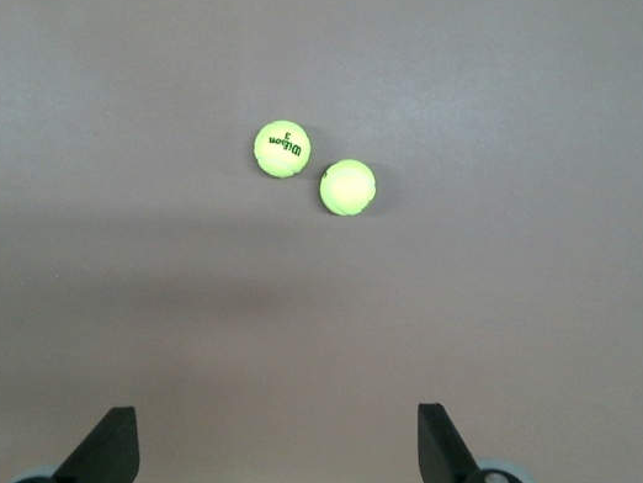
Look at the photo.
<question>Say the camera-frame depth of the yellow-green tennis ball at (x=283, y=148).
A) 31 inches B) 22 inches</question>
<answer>B</answer>
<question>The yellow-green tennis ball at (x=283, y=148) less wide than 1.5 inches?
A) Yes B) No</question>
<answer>B</answer>
